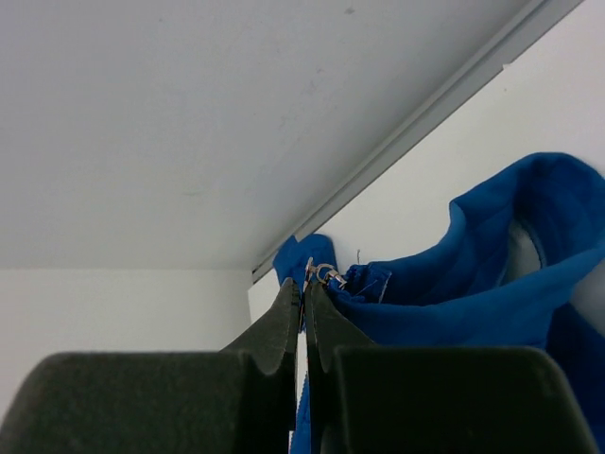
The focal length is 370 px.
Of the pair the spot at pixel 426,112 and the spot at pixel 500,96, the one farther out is the spot at pixel 426,112.
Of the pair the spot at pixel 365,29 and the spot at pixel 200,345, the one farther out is the spot at pixel 200,345.
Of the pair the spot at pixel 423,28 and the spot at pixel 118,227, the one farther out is the spot at pixel 118,227.
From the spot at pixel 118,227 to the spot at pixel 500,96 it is 61.9 centimetres.
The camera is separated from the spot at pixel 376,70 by 41.1 centimetres.
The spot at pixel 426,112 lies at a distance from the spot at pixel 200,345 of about 69.8 centimetres.
